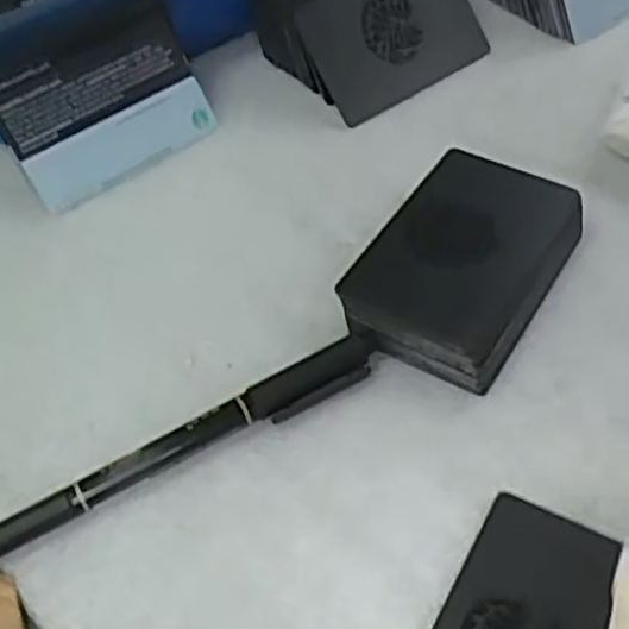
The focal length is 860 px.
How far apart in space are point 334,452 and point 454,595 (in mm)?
57

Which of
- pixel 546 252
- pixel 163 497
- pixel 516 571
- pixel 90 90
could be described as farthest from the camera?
pixel 90 90

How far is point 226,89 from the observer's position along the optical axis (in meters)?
0.398

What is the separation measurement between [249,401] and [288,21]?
0.188 meters

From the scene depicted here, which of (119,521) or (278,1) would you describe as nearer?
(119,521)

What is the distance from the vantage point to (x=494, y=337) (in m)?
0.284

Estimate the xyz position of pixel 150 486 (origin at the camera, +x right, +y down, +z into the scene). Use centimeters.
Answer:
(-5.2, 5.5, 27.7)

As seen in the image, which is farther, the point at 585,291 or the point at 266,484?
the point at 585,291

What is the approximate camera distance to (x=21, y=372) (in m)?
0.311

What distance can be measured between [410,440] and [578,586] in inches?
2.59

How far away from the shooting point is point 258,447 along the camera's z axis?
11.08 inches

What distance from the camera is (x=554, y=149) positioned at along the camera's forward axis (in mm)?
357

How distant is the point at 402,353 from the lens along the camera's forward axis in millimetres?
296

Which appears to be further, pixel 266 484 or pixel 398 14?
pixel 398 14

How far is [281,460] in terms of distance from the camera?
0.912 ft

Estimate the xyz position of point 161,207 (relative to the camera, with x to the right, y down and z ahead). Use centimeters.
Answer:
(-6.4, -4.5, 35.5)

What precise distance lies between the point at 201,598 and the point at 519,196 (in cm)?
17.9

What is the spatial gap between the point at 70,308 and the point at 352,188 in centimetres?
12.4

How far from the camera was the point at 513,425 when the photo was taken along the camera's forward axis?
0.281 metres

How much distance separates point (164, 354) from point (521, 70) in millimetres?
212

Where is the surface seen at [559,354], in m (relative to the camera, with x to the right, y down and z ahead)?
(0.084, 0.014, 0.295)

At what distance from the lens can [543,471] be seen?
269 millimetres

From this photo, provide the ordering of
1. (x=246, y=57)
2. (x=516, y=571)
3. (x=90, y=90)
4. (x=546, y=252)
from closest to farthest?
(x=516, y=571), (x=546, y=252), (x=90, y=90), (x=246, y=57)
